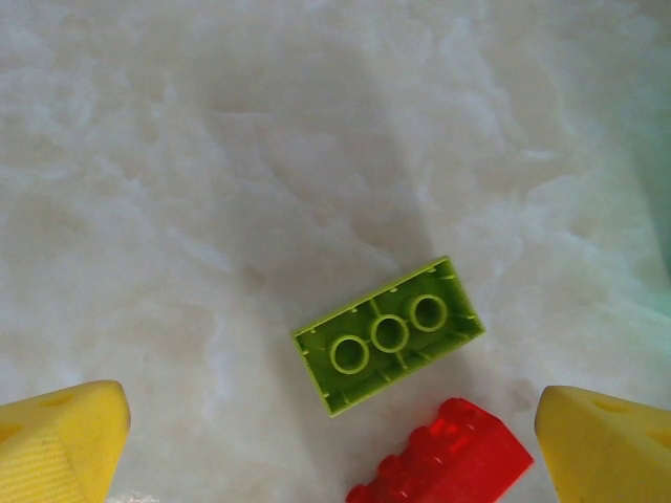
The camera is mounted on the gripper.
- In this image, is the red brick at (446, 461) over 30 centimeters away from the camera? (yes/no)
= No
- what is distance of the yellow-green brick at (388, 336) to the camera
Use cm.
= 15.3
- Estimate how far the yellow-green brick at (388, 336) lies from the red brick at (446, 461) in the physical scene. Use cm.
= 4.6
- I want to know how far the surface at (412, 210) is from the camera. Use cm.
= 17.5
